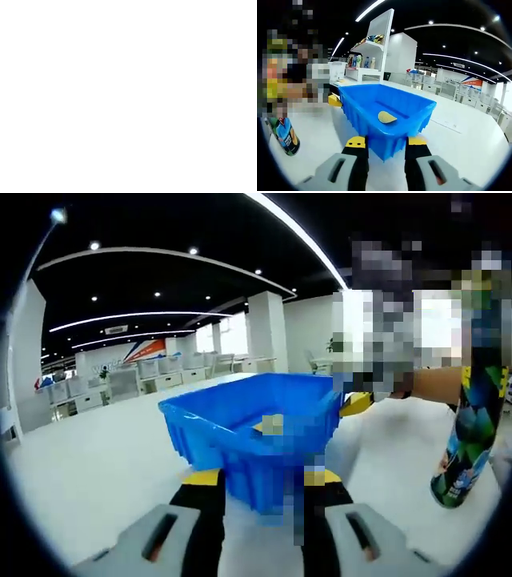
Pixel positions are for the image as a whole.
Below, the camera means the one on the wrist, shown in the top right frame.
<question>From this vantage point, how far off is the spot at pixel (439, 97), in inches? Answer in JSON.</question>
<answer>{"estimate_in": 27.4}</answer>
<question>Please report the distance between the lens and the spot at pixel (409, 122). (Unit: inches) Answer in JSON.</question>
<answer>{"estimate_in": 3.7}</answer>
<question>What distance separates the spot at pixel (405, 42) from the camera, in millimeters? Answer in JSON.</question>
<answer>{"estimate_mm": 2594}</answer>
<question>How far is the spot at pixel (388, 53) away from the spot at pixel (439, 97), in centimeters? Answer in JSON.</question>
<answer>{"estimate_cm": 276.8}</answer>
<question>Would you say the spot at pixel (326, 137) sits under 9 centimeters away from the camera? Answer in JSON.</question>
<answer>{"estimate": false}</answer>
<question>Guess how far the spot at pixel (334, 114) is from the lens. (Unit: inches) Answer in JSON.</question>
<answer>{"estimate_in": 9.5}</answer>
